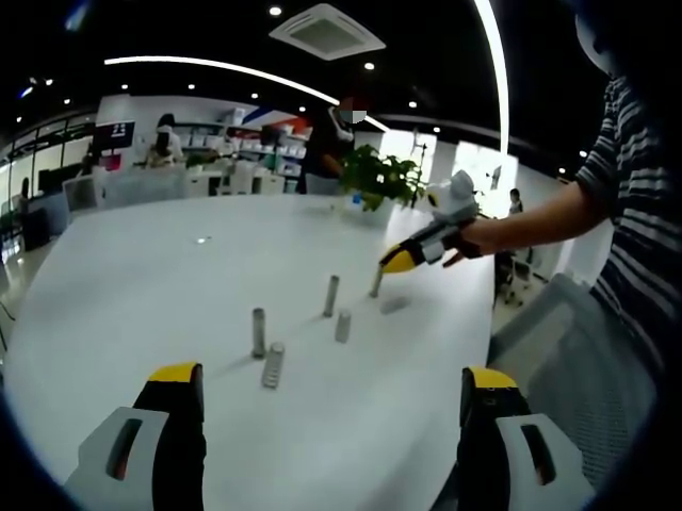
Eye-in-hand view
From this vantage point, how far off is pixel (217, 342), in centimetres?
21.3 cm
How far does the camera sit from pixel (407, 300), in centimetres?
37.8 cm
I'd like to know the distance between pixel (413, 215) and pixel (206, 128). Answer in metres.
4.350 m
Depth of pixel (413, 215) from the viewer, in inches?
59.5 in
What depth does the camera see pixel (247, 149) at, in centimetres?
402.4 cm
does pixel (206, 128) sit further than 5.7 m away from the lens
No
